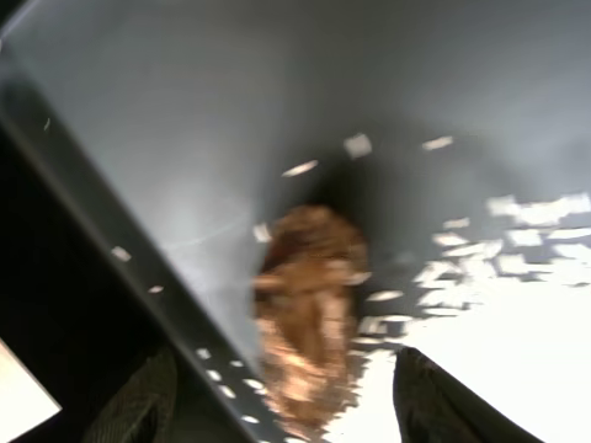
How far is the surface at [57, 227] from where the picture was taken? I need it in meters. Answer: Approximately 0.131m
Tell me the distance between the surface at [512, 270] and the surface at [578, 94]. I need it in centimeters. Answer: Approximately 4.9cm
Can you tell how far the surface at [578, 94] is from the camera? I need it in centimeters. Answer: Approximately 10.0cm
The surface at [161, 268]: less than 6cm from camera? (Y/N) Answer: N
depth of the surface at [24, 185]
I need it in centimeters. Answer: Approximately 12.8cm
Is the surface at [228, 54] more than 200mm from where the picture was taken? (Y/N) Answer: N
